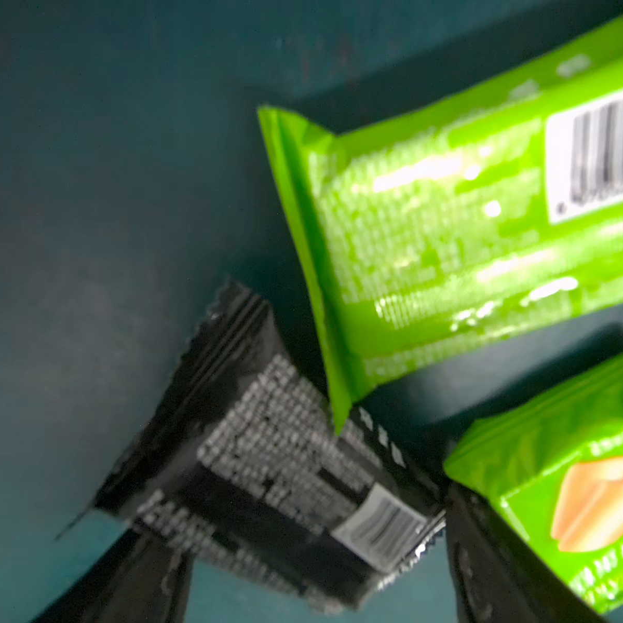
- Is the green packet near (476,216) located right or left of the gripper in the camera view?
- Right.
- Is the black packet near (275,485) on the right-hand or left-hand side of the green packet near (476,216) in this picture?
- Left.
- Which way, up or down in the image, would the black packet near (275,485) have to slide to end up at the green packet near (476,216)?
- Up.
